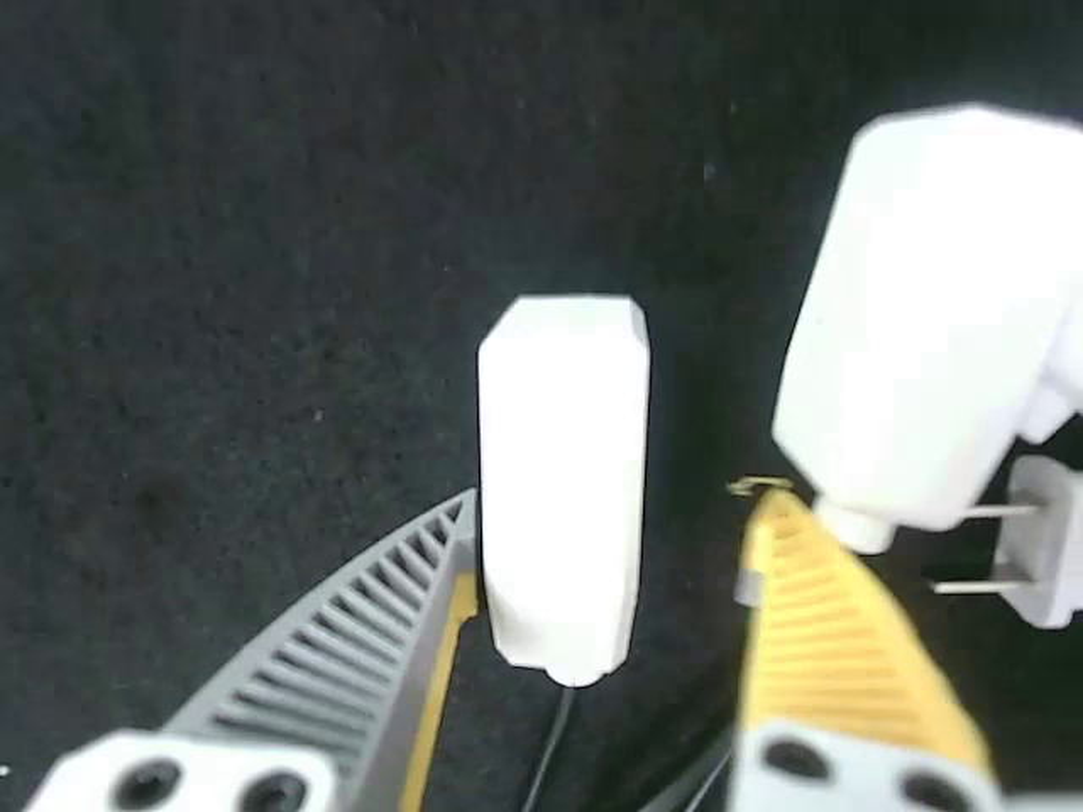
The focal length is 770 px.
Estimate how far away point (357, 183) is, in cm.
11.8
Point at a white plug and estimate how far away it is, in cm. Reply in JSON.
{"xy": [1048, 545], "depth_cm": 11.6}
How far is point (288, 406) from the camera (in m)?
0.13
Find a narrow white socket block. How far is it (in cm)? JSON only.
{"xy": [559, 476], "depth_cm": 9.9}
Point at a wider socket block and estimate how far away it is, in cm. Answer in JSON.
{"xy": [931, 339], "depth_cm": 9.3}
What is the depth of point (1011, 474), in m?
0.12
